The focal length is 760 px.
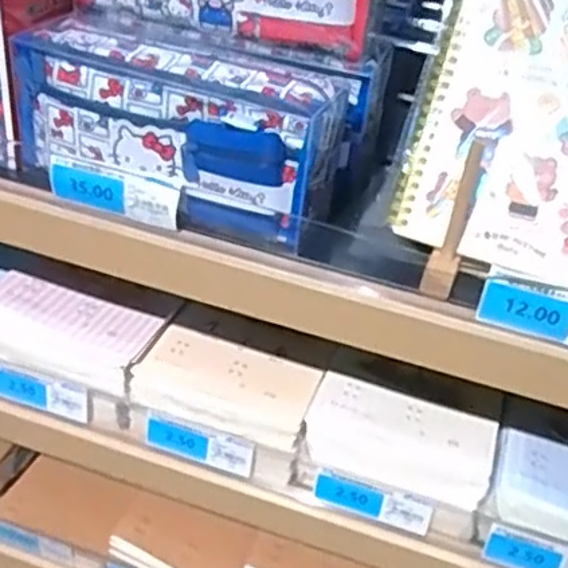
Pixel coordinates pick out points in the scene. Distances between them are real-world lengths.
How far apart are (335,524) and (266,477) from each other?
0.07 m

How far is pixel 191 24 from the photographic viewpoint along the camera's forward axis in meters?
0.56

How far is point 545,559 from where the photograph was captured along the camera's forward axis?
579 millimetres

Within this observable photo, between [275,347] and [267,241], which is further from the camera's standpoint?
[275,347]

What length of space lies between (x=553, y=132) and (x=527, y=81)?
0.04m

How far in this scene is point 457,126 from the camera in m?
0.49

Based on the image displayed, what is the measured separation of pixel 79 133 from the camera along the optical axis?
0.53m

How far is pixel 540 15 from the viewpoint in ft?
1.53

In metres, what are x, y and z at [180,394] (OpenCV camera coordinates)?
(-0.085, 0.091, 0.636)

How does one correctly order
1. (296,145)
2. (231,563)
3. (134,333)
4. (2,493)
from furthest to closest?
(2,493)
(231,563)
(134,333)
(296,145)

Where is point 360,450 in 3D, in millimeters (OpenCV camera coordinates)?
(62, 133, 608)

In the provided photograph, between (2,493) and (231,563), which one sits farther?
(2,493)

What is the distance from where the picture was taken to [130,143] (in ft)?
1.71

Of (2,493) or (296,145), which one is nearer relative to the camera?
(296,145)

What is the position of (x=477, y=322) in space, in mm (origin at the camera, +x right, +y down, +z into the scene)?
(124, 25, 482)

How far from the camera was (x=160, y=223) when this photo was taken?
525 mm

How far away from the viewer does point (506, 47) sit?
0.47 metres

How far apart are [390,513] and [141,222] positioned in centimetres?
30.2

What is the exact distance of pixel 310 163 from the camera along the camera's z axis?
1.631 ft

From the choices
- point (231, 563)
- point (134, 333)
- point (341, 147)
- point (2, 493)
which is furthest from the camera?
point (2, 493)

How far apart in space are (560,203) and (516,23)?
118mm

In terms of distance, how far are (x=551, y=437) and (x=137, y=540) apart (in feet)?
1.36

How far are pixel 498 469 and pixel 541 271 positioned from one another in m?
0.19
